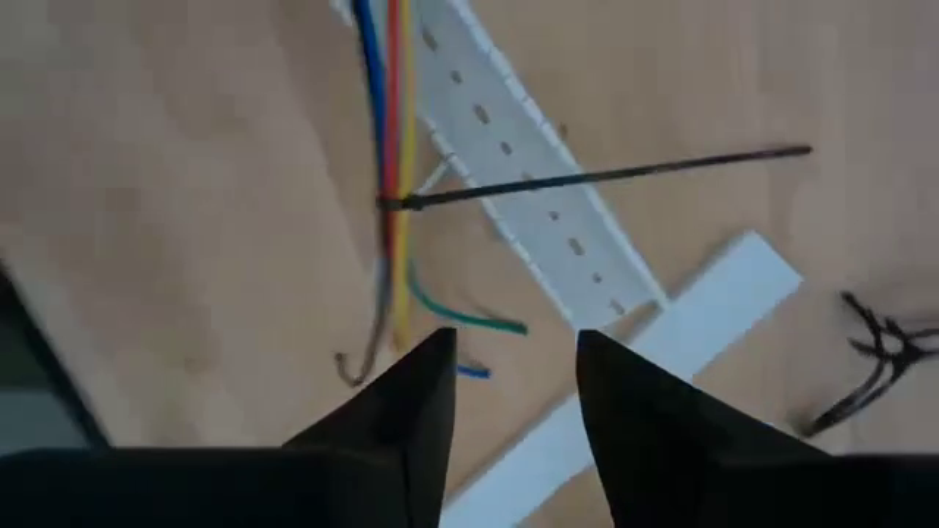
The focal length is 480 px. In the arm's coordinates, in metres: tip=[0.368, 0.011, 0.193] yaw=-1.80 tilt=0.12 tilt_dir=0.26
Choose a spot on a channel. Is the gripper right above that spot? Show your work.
Channel: at (543, 220)
Where the gripper would land: (513, 217)
Error right in the picture: about 0.019 m
Error up in the picture: about -0.001 m
Picture right, in the arm's axes = (cos(yaw), sin(yaw)) = (cos(-1.80), sin(-1.80)) = (-0.227, -0.974)
Picture up, in the arm's axes = (-sin(yaw), cos(yaw)) = (0.974, -0.227)
Move = error right * picture right + error up * picture up = 0.019 * (-0.227, -0.974) + (-0.001) * (0.974, -0.227) = (-0.005, -0.018) m
Goal = tip + move = (0.368, 0.011) + (-0.005, -0.018) = (0.363, -0.007) m
Length of the move = sqrt((-0.005)^2 + (-0.018)^2) = 0.019 m
Lined up (within 0.02 m)? 0.019 < 0.02, so yes
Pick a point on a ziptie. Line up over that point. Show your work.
Ziptie: at (616, 173)
Where the gripper would land: (513, 217)
Error right in the picture: about 0.062 m
Error up in the picture: about 0.029 m
Picture right, in the arm's axes = (cos(yaw), sin(yaw)) = (cos(-1.80), sin(-1.80)) = (-0.227, -0.974)
Picture up, in the arm's axes = (-sin(yaw), cos(yaw)) = (0.974, -0.227)
Move = error right * picture right + error up * picture up = 0.062 * (-0.227, -0.974) + 0.029 * (0.974, -0.227) = (0.014, -0.067) m
Goal = tip + move = (0.368, 0.011) + (0.014, -0.067) = (0.382, -0.056) m
Length of the move = sqrt(0.014^2 + (-0.067)^2) = 0.068 m
Lined up already (within 0.02 m)? 0.068 >= 0.02, so no
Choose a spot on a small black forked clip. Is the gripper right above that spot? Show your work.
Small black forked clip: at (881, 360)
Where the gripper would land: (513, 217)
Error right in the picture: about 0.242 m
Error up in the picture: about -0.089 m
Picture right, in the arm's axes = (cos(yaw), sin(yaw)) = (cos(-1.80), sin(-1.80)) = (-0.227, -0.974)
Picture up, in the arm's axes = (-sin(yaw), cos(yaw)) = (0.974, -0.227)
Move = error right * picture right + error up * picture up = 0.242 * (-0.227, -0.974) + (-0.089) * (0.974, -0.227) = (-0.142, -0.216) m
Goal = tip + move = (0.368, 0.011) + (-0.142, -0.216) = (0.226, -0.205) m
Length of the move = sqrt((-0.142)^2 + (-0.216)^2) = 0.258 m
Lined up (within 0.02 m)? 0.258 >= 0.02, so no
